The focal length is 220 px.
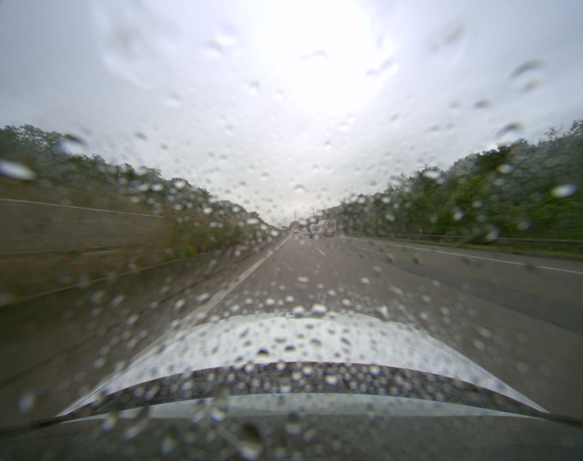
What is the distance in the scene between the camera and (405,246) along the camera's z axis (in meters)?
18.3

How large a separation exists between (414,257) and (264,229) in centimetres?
1217

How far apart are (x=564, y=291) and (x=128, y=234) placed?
32.9ft

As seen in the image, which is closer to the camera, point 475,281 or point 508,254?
point 475,281

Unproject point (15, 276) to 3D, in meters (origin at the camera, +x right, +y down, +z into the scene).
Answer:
(-3.62, 0.60, 2.82)

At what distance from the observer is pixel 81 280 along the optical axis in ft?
12.2

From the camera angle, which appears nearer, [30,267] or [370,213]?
[30,267]

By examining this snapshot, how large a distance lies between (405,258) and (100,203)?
11.9 m

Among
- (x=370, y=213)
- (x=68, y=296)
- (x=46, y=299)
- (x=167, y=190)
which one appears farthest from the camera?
(x=370, y=213)

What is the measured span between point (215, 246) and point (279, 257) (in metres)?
4.17

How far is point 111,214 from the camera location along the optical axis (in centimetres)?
452

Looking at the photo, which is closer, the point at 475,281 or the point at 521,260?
the point at 475,281

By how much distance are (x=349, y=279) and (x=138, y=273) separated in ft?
17.8

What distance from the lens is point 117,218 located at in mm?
4748

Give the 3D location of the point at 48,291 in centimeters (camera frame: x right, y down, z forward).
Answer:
(-329, 82, 291)

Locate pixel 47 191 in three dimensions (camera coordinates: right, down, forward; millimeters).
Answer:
(-3809, -567, 3343)

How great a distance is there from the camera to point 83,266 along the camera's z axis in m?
3.78

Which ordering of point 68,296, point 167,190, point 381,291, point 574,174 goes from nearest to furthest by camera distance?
point 68,296 → point 381,291 → point 574,174 → point 167,190

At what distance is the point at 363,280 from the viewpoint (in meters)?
6.47

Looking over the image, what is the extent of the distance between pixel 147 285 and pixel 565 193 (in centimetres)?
2257

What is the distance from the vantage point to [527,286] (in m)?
5.53

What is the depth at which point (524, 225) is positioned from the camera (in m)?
14.9

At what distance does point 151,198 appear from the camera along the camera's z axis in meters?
6.09
